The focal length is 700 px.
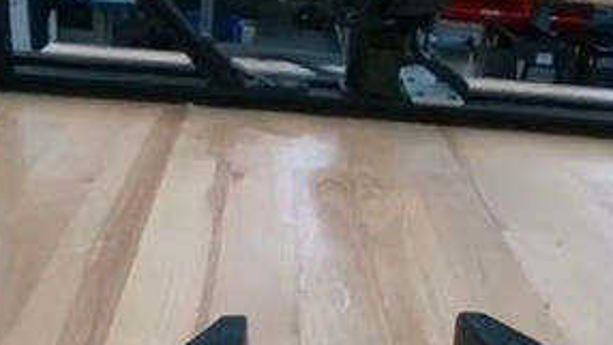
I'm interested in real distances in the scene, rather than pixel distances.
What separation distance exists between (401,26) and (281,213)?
0.259m

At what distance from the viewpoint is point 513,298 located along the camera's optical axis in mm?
390

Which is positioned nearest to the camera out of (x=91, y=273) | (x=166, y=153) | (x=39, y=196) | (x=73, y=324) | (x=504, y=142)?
(x=73, y=324)

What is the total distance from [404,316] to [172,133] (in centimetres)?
28.0

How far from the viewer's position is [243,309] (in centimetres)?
35.2

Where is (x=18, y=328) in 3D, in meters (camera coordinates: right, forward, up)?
(-0.136, 0.318, -0.074)

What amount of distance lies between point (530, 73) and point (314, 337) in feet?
8.507

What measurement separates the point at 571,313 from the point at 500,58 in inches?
106.81

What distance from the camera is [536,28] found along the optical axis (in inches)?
116.10

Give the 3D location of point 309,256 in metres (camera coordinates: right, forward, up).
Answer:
(0.002, 0.410, -0.050)

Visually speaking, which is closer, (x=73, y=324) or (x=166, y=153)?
(x=73, y=324)

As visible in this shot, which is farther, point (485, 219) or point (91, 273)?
point (485, 219)

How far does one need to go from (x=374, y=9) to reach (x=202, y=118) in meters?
0.177

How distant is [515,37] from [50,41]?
70.78 inches

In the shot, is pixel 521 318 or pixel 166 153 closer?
pixel 521 318

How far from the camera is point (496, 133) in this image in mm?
642

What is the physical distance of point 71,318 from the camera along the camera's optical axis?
0.331 m

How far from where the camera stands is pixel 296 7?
297.8 centimetres

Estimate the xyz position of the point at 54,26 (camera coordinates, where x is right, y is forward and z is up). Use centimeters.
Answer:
(-91.2, 251.7, 52.4)

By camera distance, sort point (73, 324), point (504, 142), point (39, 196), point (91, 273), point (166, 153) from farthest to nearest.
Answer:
point (504, 142), point (166, 153), point (39, 196), point (91, 273), point (73, 324)

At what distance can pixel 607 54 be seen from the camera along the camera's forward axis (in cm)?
283.2

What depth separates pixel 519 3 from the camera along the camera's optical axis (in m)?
3.091

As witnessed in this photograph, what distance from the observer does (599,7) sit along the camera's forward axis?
2.818 metres
